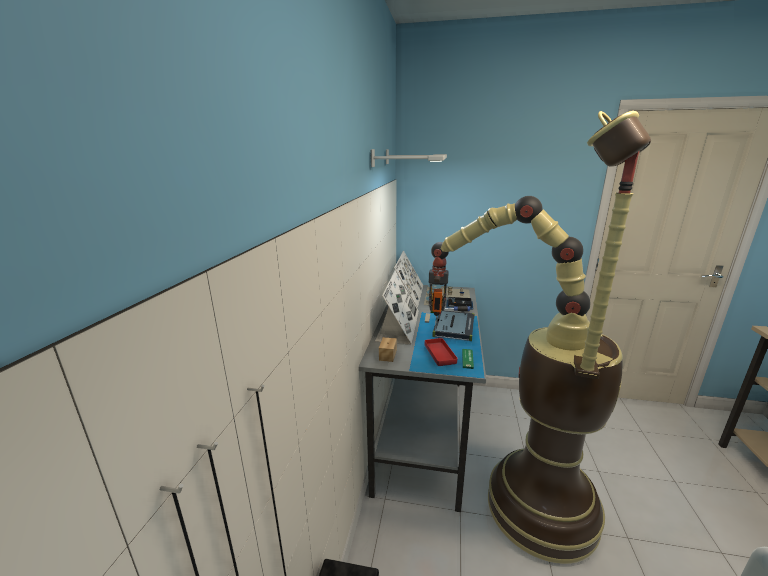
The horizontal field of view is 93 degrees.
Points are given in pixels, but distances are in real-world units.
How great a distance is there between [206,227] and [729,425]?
3096 millimetres

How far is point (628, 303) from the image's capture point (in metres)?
2.535

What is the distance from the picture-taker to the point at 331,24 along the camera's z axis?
1133 mm

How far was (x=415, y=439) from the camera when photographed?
200.3 cm

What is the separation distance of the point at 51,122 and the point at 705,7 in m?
2.876

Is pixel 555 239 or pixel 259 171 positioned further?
pixel 555 239

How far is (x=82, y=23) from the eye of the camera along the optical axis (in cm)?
39.3

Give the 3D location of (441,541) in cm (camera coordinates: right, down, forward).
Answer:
(28.0, 123.5, 177.9)

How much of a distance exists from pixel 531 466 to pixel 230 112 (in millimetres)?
1883

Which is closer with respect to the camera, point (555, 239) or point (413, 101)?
point (555, 239)

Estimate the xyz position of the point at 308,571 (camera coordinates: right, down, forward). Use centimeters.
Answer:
(-24.7, 92.6, 119.3)

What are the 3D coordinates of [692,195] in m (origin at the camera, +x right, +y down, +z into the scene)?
(1.895, -0.568, 2.244)

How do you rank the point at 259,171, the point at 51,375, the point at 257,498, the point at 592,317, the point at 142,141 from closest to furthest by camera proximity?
the point at 51,375
the point at 142,141
the point at 259,171
the point at 257,498
the point at 592,317

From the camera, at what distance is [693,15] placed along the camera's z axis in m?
1.946

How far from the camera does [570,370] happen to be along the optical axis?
1439mm

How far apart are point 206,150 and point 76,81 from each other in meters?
0.213

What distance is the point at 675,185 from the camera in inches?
87.92

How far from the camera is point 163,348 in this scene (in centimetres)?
52.3

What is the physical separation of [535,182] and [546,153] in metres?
0.181

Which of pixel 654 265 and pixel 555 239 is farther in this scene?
pixel 654 265

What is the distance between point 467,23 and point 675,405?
2995 millimetres

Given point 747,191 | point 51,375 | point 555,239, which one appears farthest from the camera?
point 747,191

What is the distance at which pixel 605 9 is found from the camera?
2003mm
